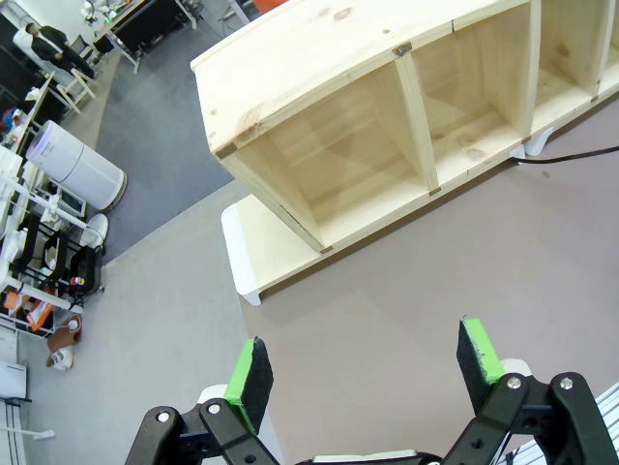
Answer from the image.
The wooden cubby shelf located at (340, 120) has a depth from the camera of 57.0 cm.
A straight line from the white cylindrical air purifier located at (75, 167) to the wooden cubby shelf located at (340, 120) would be 224.5 cm long.
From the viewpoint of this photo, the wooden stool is 348.1 cm away.
